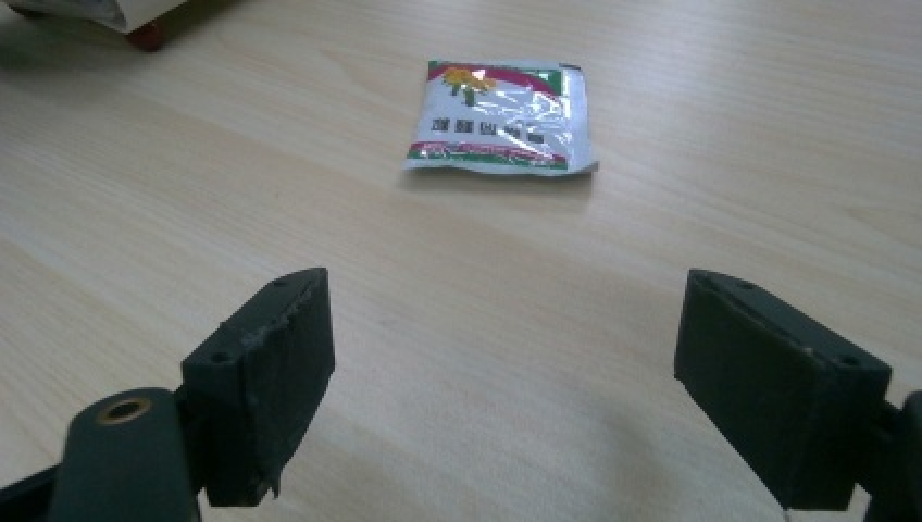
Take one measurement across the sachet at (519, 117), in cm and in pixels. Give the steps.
Real size: about 6.8 cm
Endpoints: (421, 116), (589, 119)
Size in pixels = sqrt((589 - 421)^2 + (119 - 116)^2) = 168 px
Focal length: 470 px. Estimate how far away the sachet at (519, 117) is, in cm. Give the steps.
Distance = focal length * real size / size in pixels = 470 * 6.8 / 168 = 19.0 cm
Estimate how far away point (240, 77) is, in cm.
22.2
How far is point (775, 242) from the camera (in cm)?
15.5
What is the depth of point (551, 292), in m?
0.144
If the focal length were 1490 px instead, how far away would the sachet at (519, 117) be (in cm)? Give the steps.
Distance = focal length * real size / size in pixels = 1490 * 6.8 / 168 = 60.3 cm
